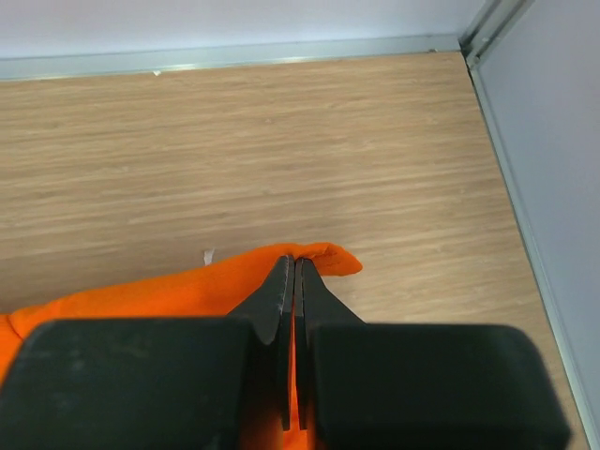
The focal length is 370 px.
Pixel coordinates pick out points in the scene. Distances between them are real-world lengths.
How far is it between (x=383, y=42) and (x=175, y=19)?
0.732 feet

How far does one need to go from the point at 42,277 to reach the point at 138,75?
0.21 meters

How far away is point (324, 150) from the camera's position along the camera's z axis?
36.0 centimetres

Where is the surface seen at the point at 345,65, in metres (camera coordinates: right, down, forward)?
(0.047, -0.170, 0.390)

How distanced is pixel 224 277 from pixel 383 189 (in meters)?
0.19

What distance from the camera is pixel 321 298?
0.327 feet

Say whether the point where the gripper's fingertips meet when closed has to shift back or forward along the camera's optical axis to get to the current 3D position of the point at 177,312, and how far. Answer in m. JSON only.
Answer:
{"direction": "forward", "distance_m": 0.107}

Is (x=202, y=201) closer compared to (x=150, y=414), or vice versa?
(x=150, y=414)

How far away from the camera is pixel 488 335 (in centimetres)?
3.4

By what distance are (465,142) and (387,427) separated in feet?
1.31

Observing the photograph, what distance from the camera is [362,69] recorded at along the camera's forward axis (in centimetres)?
39.1

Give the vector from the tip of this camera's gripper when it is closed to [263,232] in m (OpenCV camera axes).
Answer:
(-0.031, -0.010, 0.181)

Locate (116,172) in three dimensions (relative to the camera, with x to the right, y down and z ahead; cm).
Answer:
(-16.7, -4.8, 33.1)

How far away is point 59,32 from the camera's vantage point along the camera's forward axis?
1.117 ft

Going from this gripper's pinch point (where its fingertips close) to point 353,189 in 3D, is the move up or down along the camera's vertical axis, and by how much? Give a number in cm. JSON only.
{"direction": "up", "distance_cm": 5.1}

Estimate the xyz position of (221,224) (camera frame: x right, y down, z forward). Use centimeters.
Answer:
(-7.1, 0.0, 32.8)

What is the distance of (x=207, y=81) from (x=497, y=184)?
0.31 meters

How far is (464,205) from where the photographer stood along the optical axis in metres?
0.36

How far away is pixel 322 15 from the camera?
0.37 meters

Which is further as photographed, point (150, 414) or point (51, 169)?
point (51, 169)

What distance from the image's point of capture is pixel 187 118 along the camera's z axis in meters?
0.35

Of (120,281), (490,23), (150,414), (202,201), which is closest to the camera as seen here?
(150,414)

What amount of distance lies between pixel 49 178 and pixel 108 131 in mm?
66

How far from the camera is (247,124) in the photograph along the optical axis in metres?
0.36

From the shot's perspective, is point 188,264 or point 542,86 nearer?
point 188,264

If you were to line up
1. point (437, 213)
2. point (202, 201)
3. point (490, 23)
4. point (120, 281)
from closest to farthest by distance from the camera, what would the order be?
point (120, 281), point (202, 201), point (437, 213), point (490, 23)

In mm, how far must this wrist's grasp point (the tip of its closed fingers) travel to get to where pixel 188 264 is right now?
192
